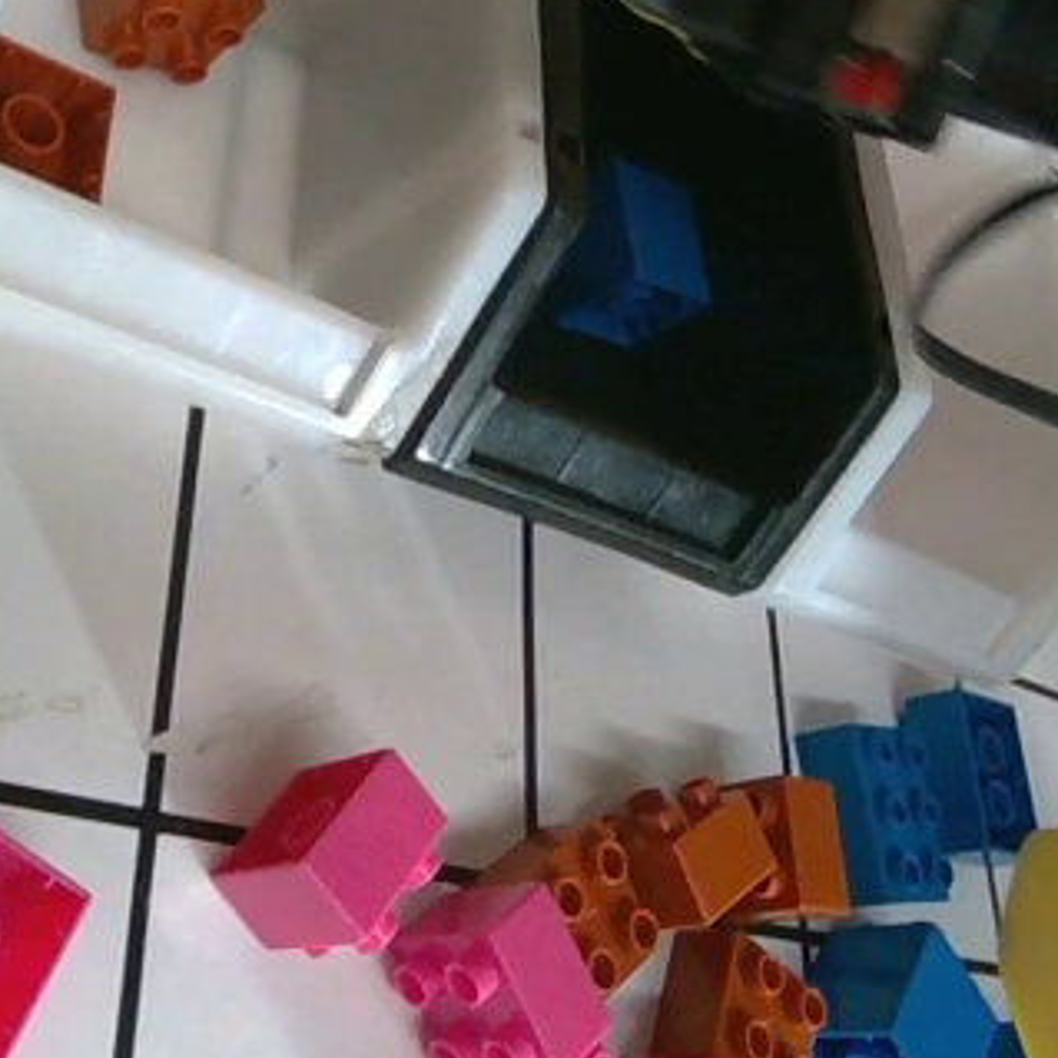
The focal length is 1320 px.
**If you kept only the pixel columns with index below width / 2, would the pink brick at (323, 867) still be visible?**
yes

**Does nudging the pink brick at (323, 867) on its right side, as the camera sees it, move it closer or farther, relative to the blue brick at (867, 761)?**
farther

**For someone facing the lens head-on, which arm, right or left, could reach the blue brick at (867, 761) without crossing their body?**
left

